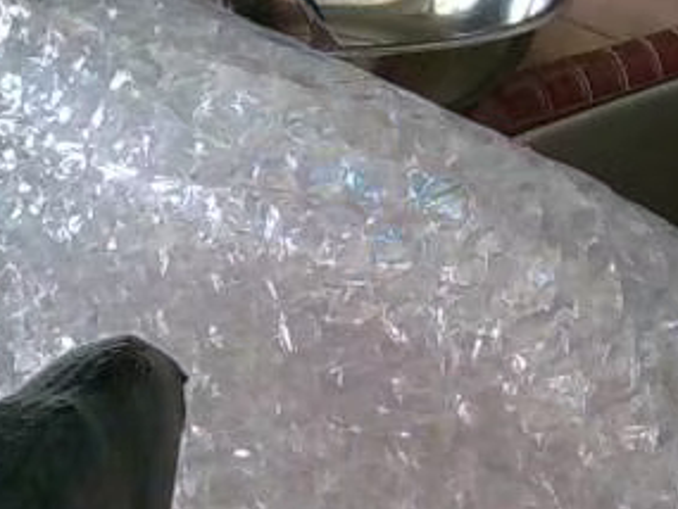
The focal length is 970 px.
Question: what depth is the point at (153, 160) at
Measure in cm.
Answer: 18.9

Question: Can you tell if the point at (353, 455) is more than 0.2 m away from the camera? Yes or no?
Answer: no

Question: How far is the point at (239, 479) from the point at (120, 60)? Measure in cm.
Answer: 9.4

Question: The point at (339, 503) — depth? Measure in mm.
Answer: 136

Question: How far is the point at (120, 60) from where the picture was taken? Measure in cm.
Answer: 19.6

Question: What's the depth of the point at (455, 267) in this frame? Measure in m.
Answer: 0.167

